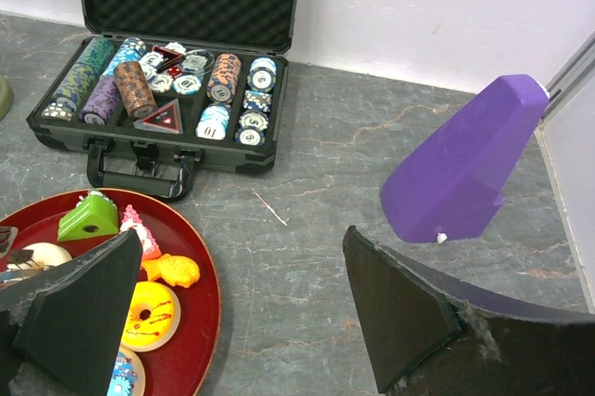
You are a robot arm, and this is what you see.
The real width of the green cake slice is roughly 5 centimetres.
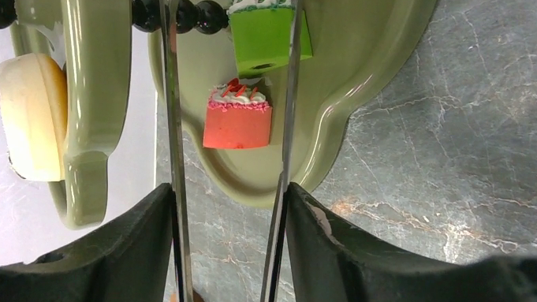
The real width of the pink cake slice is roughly 5 centimetres.
